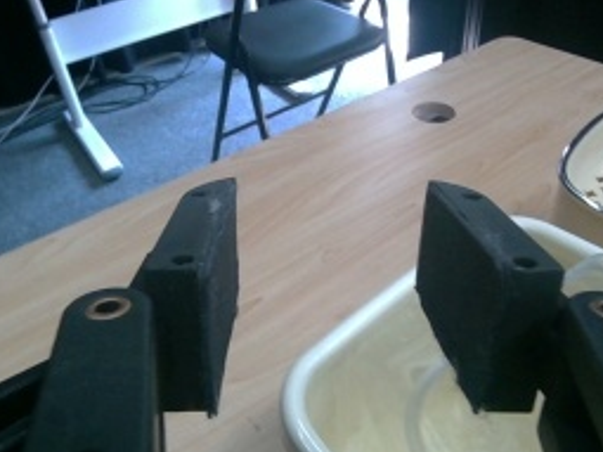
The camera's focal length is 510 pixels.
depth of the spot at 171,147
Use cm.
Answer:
168.5 centimetres
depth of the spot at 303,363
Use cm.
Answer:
19.6 centimetres
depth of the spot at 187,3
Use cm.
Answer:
175.4 centimetres
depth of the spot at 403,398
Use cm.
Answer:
25.4 centimetres
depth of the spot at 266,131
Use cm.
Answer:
122.2 centimetres
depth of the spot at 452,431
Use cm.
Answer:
31.0 centimetres
